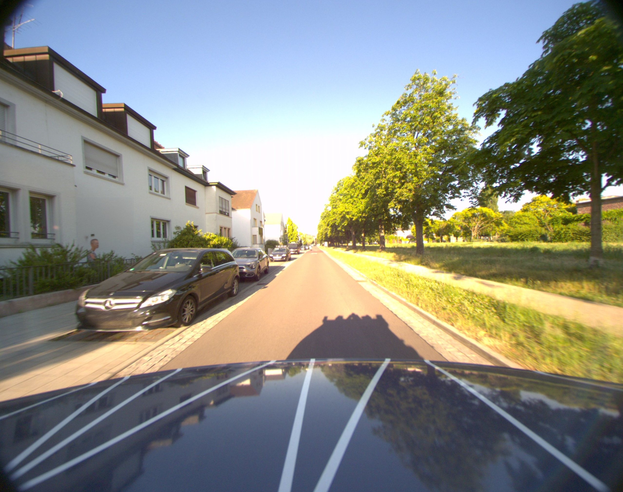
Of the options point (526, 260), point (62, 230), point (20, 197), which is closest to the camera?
point (20, 197)

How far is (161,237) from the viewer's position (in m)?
15.0

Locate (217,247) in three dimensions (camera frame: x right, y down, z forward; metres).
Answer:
(-7.38, 0.16, 17.34)

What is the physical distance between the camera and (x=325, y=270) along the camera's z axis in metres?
13.7

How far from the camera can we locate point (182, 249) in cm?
1406

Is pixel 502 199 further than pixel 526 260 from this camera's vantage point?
No

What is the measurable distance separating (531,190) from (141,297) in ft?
42.9

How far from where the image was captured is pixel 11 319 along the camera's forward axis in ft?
17.1

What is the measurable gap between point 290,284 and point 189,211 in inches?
511

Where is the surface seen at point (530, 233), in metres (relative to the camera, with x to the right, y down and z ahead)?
(31.74, -1.80, 32.12)

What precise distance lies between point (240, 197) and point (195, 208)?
1997 centimetres

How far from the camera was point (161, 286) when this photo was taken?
4.28 m

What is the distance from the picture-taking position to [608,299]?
4901 mm

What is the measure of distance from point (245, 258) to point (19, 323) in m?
6.72

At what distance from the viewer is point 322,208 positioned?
4753cm

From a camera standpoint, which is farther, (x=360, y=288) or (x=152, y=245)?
(x=152, y=245)

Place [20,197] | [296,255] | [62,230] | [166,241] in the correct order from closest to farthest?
[20,197] → [62,230] → [166,241] → [296,255]

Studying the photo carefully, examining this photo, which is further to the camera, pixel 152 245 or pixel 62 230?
pixel 152 245

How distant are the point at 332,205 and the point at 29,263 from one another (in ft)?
134

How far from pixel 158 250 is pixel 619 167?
1763cm

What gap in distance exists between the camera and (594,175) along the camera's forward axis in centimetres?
612

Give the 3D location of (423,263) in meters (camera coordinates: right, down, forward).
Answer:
(6.52, 1.03, 12.93)

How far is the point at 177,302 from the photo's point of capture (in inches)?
167
